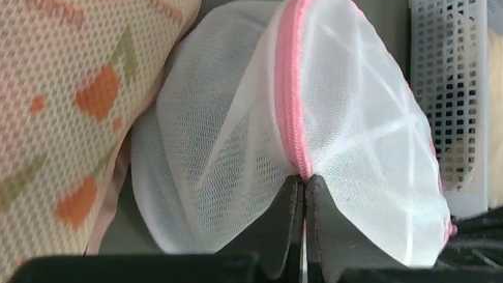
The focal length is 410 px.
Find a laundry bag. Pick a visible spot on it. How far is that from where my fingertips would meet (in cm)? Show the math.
Where the fingertips would meet: pixel (305, 185), depth ≈ 14.9 cm
Laundry bag: pixel (279, 90), depth ≈ 13.7 cm
Ahead = object depth - fingertip depth = 13.7 - 14.9 = -1.2 cm
Right of the fingertips ≈ -0.9 cm
Down from the fingertips ≈ -3.4 cm
Distance = sqrt(ahead^2 + right^2 + down^2) = sqrt((-1.2)^2 + (-0.9)^2 + (-3.4)^2) = 3.7 cm
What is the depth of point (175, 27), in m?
0.204
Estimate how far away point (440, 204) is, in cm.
22.6
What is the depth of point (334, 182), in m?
0.156
